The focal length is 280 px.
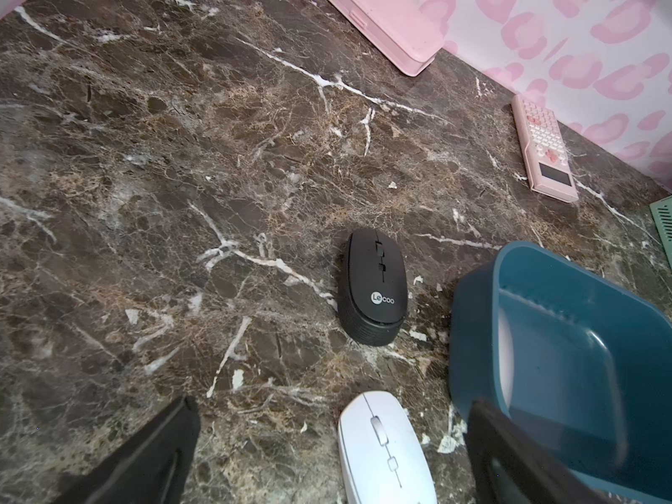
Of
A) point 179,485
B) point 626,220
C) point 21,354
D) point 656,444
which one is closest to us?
point 179,485

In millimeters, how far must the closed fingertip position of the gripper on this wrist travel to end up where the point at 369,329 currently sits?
129

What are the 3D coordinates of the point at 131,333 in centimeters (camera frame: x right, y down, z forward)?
(-13.7, 5.1, 18.6)

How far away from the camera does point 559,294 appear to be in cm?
30.5

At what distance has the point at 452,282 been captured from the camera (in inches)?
11.65

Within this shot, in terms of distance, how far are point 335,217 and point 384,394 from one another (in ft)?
0.490

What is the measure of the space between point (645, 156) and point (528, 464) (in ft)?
2.429

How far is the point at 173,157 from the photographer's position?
0.237 m

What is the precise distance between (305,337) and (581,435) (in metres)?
0.292

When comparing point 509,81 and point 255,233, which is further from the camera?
point 509,81

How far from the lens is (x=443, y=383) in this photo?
0.254 meters

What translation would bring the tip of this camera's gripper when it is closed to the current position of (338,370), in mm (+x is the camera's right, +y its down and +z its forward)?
(3, 39, 130)

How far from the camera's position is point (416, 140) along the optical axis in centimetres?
35.1

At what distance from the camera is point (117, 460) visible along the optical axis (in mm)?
64

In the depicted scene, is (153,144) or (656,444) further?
(656,444)

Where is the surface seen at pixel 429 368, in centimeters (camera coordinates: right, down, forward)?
(8.4, 9.8, 25.4)

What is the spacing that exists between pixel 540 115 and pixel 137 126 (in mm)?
539

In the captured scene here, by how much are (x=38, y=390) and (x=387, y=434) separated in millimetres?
218

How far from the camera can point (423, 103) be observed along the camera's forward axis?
382 millimetres

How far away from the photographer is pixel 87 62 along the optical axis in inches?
9.41

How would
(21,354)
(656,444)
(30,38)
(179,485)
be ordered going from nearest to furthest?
1. (179,485)
2. (21,354)
3. (30,38)
4. (656,444)

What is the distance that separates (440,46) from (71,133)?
1.405ft

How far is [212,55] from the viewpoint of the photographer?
288mm

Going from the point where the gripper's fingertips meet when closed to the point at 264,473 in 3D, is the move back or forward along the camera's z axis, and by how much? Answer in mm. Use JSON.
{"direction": "forward", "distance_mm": 91}

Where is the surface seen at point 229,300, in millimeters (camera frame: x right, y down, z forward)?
(-82, 35, 214)

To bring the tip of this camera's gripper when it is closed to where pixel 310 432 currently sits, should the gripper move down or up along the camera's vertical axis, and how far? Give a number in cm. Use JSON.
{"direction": "down", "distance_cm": 7.2}

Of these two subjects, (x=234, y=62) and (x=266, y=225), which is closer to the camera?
(x=266, y=225)
